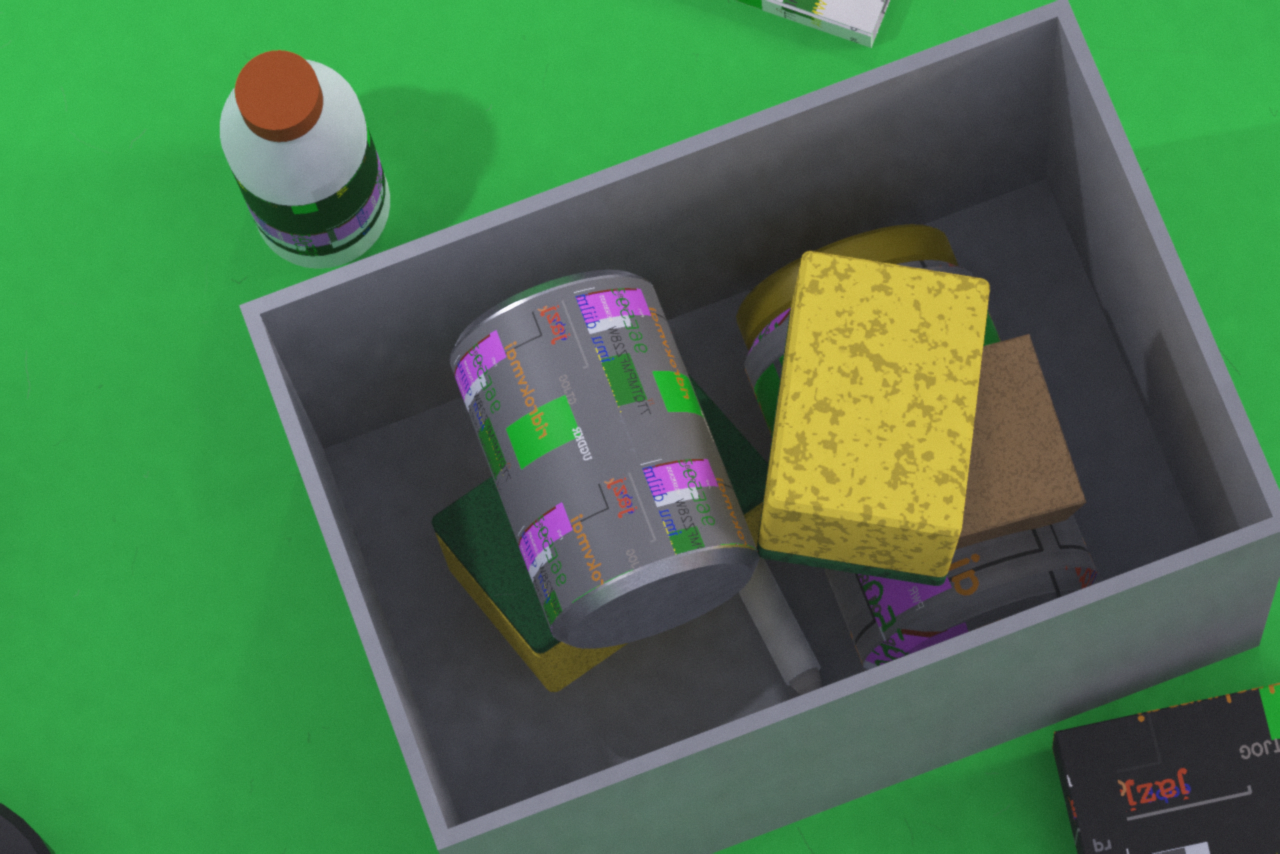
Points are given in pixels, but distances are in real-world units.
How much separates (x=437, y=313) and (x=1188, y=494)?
283 mm

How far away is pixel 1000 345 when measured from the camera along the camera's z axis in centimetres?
156.8

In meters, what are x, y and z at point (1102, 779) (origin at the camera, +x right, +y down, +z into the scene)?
(0.164, 0.125, 1.610)

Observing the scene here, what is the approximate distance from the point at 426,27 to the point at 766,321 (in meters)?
0.207

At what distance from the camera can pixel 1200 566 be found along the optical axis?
4.895ft

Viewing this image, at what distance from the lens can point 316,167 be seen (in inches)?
63.94

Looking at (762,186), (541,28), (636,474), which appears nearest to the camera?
(636,474)

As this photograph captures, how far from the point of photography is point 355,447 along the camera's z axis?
1.689 meters

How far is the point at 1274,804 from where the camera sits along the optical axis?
5.262ft

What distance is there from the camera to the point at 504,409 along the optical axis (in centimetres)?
150.9

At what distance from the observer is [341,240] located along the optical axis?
1688 millimetres

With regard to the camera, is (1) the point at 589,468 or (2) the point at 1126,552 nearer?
(1) the point at 589,468

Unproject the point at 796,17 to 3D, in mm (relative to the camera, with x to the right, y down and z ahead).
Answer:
(60, -156, 1723)

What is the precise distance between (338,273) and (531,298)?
70 millimetres

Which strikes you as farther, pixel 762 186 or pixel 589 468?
pixel 762 186

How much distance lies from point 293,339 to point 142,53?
0.221 metres

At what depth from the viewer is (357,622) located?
149.7 cm
